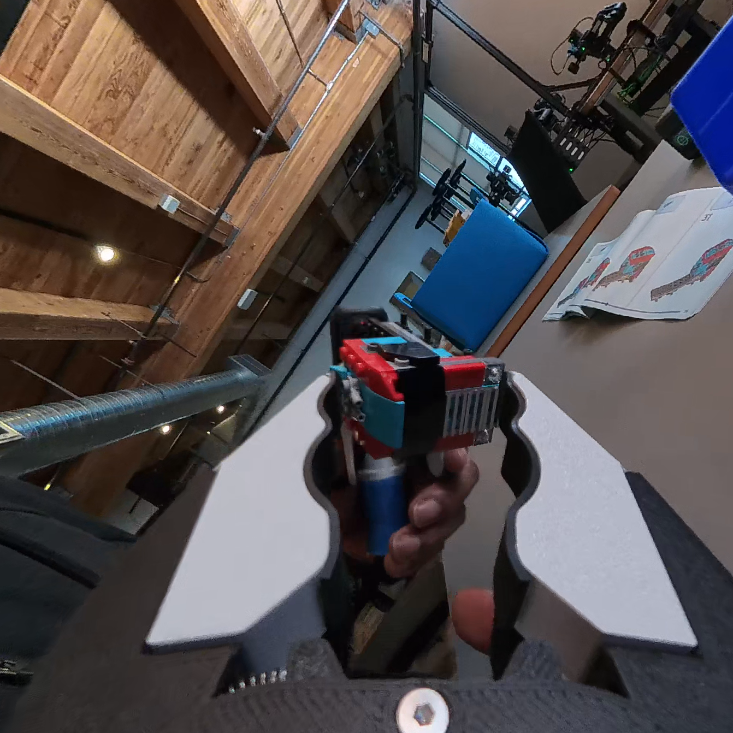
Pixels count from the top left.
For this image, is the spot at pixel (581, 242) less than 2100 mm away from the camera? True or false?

True.

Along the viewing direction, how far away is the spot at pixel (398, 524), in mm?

About 252 mm.

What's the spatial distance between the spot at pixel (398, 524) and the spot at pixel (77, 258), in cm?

About 440.1 cm.

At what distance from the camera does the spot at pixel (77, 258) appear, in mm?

About 3943 mm.

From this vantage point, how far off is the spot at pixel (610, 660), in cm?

About 5.3 cm.

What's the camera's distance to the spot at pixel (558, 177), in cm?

About 146.9 cm.

